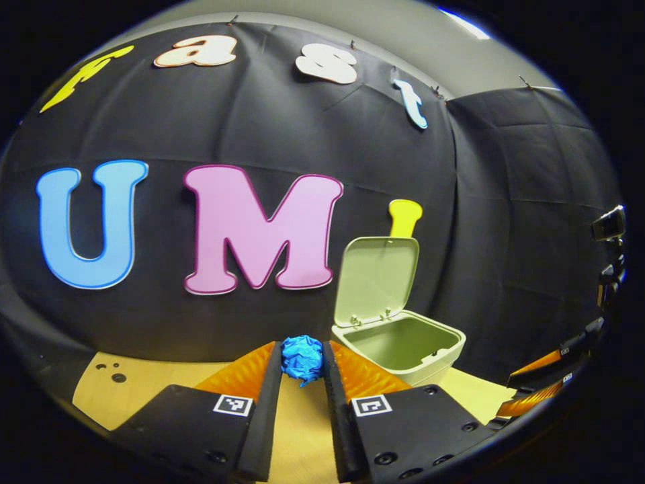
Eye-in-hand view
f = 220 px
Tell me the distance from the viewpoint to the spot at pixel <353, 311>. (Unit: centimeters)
The spot at pixel <353, 311> sits about 39.7 cm away.

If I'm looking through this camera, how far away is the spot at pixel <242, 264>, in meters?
Roughly 0.440 m from the viewpoint.

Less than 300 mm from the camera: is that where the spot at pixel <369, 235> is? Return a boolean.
false

